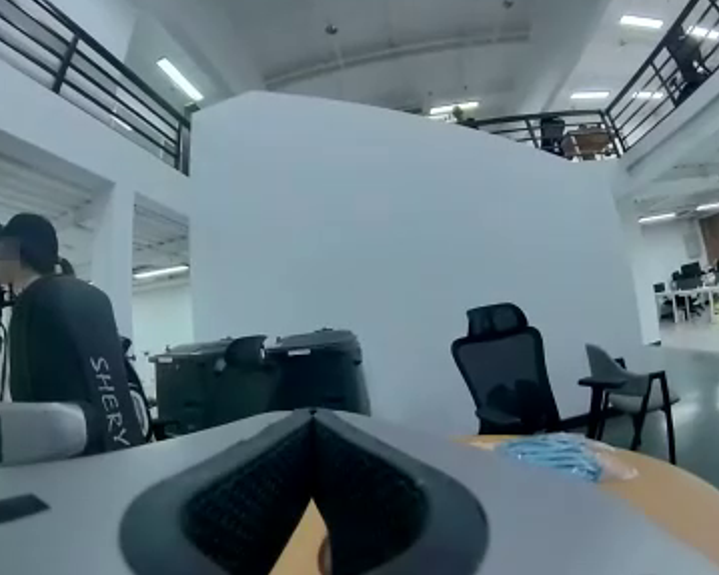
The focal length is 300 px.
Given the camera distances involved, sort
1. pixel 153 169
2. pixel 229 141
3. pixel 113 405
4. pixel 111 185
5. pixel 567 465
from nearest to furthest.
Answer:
pixel 113 405 < pixel 567 465 < pixel 111 185 < pixel 153 169 < pixel 229 141

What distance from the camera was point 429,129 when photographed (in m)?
2.26

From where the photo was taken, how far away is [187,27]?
2419 millimetres

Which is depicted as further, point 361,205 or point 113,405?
point 361,205

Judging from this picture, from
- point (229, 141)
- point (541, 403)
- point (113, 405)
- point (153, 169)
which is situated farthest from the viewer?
point (229, 141)

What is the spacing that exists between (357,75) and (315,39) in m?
1.05

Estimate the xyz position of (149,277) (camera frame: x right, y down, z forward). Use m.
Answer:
(-2.961, -0.098, 3.687)

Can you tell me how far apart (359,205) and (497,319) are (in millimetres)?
1306

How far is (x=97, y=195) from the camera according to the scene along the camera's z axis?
176.1 cm

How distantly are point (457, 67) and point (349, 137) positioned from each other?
391.4 centimetres

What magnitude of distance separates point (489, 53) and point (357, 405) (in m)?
5.78

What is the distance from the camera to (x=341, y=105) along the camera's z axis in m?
2.38

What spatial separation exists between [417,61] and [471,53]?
37.69 inches

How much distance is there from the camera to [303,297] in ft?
7.43

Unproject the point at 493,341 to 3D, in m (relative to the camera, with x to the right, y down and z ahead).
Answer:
(0.670, 0.274, 1.470)

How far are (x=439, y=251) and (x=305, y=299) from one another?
41.53 inches

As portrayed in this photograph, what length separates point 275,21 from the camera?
329.1cm

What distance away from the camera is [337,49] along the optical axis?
3977 mm

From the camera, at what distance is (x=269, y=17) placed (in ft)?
10.53

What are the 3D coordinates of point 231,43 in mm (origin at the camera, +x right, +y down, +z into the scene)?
(-1781, -3518, 3310)

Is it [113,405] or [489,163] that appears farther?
[489,163]

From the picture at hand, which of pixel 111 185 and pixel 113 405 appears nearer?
pixel 113 405

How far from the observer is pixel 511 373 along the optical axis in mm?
1409
